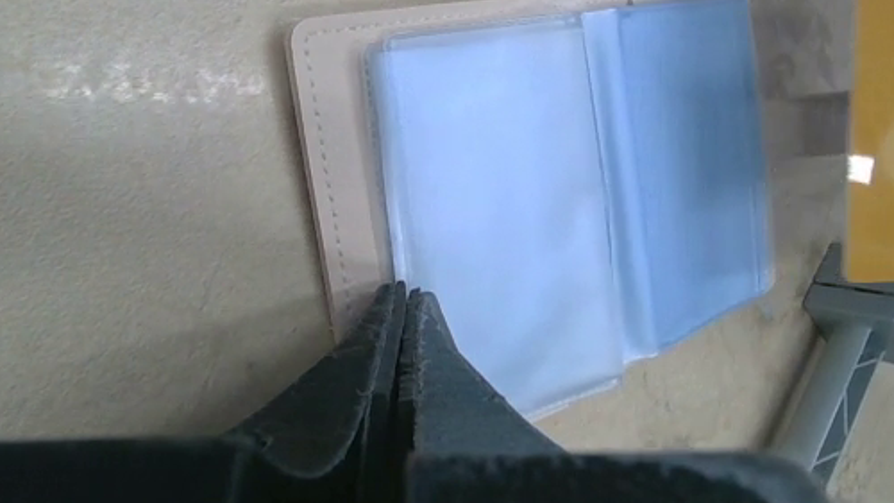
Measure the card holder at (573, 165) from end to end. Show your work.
True size: about 9.6 cm
Edge pixels: (555, 17), (599, 387)
Size in pixels = sqrt((599 - 555)^2 + (387 - 17)^2) = 373 px
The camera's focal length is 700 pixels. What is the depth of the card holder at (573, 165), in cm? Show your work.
Distance = focal length * true size / size in pixels = 700 * 9.6 / 373 = 18.0 cm
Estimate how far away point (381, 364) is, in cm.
9.9
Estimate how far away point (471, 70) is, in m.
0.158
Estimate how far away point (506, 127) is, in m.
0.164
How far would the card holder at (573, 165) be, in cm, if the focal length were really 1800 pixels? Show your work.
Distance = focal length * true size / size in pixels = 1800 * 9.6 / 373 = 46.3 cm
